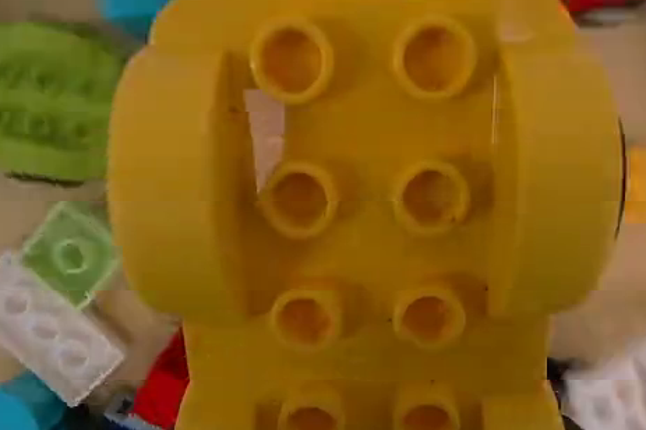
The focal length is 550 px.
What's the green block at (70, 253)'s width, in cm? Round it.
3

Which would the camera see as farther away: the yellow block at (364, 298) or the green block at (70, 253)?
green block

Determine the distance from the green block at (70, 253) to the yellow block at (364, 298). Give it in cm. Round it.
18

